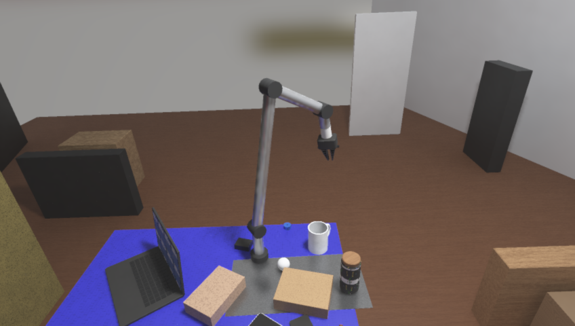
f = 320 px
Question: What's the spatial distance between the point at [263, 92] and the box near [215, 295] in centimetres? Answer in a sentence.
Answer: The estimated distance from the box near [215, 295] to the point at [263, 92] is 70.8cm.

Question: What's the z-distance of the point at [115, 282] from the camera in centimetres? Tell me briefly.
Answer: Measured from the camera, the point at [115, 282] is 120.5cm away.

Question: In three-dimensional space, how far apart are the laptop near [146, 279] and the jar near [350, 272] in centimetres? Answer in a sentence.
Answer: The segment joining the laptop near [146, 279] and the jar near [350, 272] has a length of 76.9cm.

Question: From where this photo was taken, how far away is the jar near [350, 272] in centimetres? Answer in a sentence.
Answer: The jar near [350, 272] has a depth from the camera of 107.6cm.

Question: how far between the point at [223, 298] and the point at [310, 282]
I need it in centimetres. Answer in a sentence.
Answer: The Euclidean distance from the point at [223, 298] to the point at [310, 282] measures 30.6cm.

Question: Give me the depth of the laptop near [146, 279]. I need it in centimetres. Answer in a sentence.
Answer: The estimated depth of the laptop near [146, 279] from the camera is 121.1cm.

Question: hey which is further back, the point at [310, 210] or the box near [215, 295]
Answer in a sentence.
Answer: Between the point at [310, 210] and the box near [215, 295], the more distant from the lens is the point at [310, 210].

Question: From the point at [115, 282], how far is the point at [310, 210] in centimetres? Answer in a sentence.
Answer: The distance of the point at [115, 282] from the point at [310, 210] is about 189.8cm.

